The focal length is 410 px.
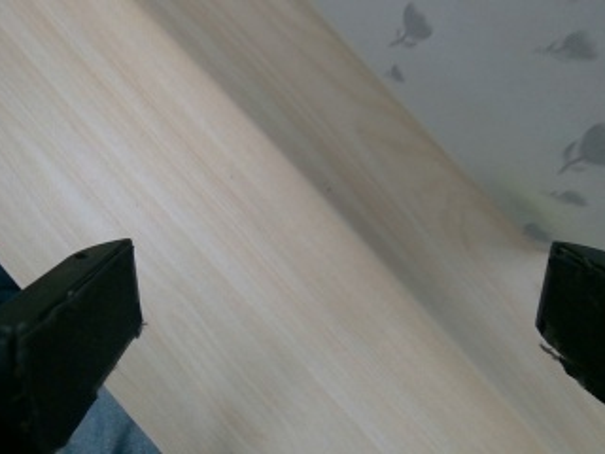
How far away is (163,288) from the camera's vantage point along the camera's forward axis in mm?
274

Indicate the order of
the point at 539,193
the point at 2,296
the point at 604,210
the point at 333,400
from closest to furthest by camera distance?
the point at 604,210 < the point at 539,193 < the point at 333,400 < the point at 2,296

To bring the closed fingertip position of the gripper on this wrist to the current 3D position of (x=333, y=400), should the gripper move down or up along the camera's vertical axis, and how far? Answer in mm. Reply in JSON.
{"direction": "down", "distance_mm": 107}

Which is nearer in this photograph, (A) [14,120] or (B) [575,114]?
(B) [575,114]

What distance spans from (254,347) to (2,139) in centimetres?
22.4

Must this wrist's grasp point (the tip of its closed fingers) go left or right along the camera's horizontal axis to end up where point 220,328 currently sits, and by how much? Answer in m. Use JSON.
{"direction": "left", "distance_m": 0.063}

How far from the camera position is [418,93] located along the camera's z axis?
24.0 centimetres

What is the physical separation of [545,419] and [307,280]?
0.180 m

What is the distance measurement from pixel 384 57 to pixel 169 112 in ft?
0.480

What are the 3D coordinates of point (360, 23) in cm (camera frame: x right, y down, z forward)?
(3.3, -11.8, 23.8)

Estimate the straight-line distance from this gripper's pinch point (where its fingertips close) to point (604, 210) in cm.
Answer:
14.9

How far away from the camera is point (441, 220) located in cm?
27.5

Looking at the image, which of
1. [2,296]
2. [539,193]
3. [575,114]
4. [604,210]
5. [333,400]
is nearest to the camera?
[575,114]

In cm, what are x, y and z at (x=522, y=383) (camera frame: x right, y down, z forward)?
(14.5, 10.3, 26.9)

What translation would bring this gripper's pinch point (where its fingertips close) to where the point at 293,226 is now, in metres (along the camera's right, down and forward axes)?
(-0.014, -0.007, 0.163)

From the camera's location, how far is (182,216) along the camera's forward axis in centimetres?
27.6

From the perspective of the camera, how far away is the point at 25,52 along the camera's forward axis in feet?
0.929

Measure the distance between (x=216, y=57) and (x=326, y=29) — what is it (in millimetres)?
78

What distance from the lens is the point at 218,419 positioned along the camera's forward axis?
10.62 inches

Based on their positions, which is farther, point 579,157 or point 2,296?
point 2,296

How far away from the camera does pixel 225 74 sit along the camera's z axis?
0.281 meters

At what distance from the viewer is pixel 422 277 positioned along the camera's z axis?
273 millimetres

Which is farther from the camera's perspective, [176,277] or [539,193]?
[176,277]

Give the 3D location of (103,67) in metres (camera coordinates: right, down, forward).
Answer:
(-0.138, -0.111, 0.282)

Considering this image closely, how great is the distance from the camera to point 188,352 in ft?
0.892

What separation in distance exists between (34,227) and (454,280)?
11.23 inches

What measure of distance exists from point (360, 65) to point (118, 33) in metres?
0.169
